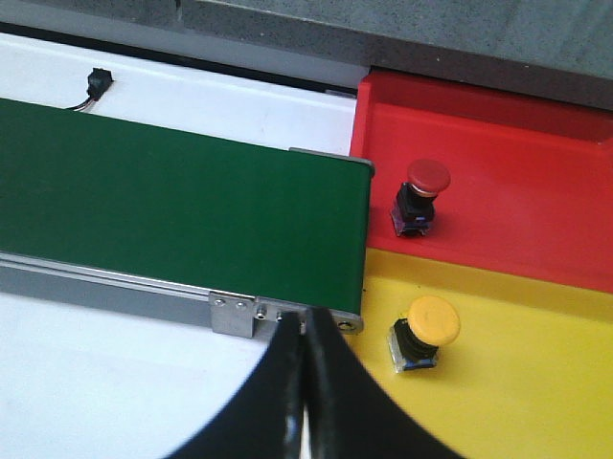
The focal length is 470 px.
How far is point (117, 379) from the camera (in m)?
0.36
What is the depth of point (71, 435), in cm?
33.5
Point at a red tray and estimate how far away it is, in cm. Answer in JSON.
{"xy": [517, 134], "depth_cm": 56.8}
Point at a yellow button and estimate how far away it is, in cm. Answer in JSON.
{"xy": [423, 333], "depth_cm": 32.9}
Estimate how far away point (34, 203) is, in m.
0.36
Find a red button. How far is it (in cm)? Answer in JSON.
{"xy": [421, 196], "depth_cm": 41.6}
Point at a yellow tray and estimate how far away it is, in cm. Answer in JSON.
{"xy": [536, 392], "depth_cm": 38.6}
